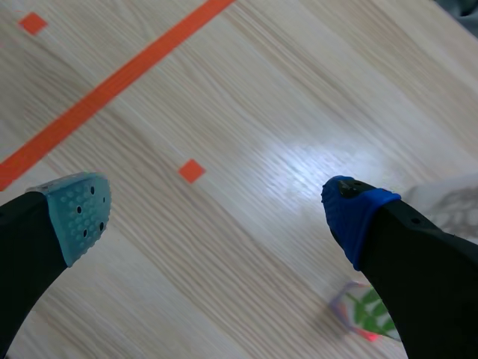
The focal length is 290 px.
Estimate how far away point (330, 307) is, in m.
0.282
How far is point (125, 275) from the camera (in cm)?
25.6
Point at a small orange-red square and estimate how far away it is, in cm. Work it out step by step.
Pixel: (191, 171)
Endpoints: (184, 178), (198, 164)
Span in the image = sqrt((198 - 184)**2 + (178 - 164)**2) = 20 px
Real span ~ 1.9 cm
Depth = focal length * real span / span in the image = 290 * 1.9 / 20 = 27.6 cm
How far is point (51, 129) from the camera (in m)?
0.270
